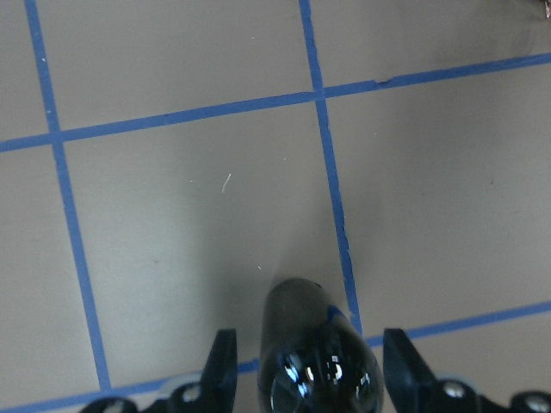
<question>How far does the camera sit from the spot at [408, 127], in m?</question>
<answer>~0.376 meters.</answer>
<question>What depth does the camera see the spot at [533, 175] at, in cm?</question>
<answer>~38.7 centimeters.</answer>
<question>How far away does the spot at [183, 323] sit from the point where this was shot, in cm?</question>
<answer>~37.2 centimeters.</answer>
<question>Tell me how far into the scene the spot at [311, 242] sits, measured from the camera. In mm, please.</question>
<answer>~376 millimeters.</answer>
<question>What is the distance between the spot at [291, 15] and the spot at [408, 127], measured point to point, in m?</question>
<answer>~0.151 meters.</answer>
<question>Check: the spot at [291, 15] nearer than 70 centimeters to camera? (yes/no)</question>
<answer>Yes.</answer>
